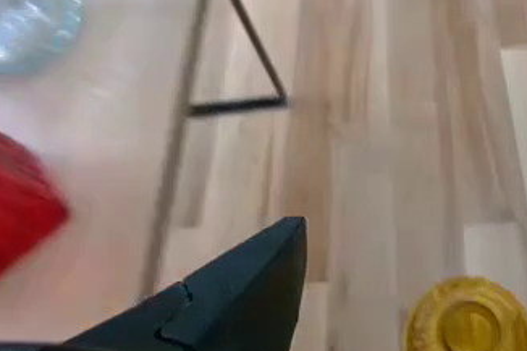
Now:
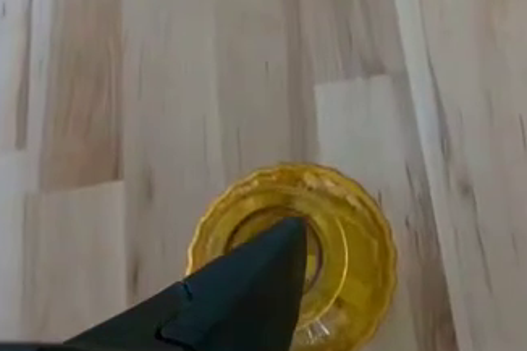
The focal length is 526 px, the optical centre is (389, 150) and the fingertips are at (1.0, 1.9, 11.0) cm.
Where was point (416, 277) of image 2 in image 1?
out of view
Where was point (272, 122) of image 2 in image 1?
[432, 250]
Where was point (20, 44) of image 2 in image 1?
[263, 181]
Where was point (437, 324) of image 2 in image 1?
out of view
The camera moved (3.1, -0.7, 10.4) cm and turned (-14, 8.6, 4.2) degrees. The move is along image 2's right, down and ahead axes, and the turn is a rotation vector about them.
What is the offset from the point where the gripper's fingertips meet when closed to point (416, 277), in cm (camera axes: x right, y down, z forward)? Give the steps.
Same point in image 1: out of view, so can't triangulate
Estimated depth ≈ 21.8 cm
Right of the camera = (x - centre x) × depth / focal length = (416 - 389) × 21.8 / 526 = 1.1 cm
Down from the camera = (y - centre y) × depth / focal length = (277 - 150) × 21.8 / 526 = 5.3 cm
Offset = (right, down, depth) - fingertips = (1.1, 5.3, 21.8) - (1.0, 1.9, 11.0) = (0.1, 3.4, 10.8) cm
Between the fingers? no
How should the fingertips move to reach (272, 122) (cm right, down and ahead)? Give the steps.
Same point in image 1: (432, 250)
Lens distortion: small
Corrected for the turn = (432, 250) rotated by (14, -8.6, -4.2) degrees = (355, 120)
Shift in x = 355 - 272 = 83 px
Pixels from centre = 355 - 389 = -34 px
Depth = (focal length × move right - pixels from centre × move ahead) / shift = (526 × 3.1 - (-34) × 10.4) / 83 = (1630.6 - (-353.6)) / 83 = 1984.2 / 83 = 23.9 cm
Right of the camera = (x - centre x) × depth / focal length = (272 - 389) × 23.9 / 526 = -5.3 cm
Down from the camera = (y - centre y) × depth / focal length = (122 - 150) × 23.9 / 526 = -1.3 cm
Offset = (right, down, depth) - fingertips = (-5.3, -1.3, 23.9) - (1.0, 1.9, 11.0) = (-6.3, -3.2, 12.9) cm
Between the fingers? no
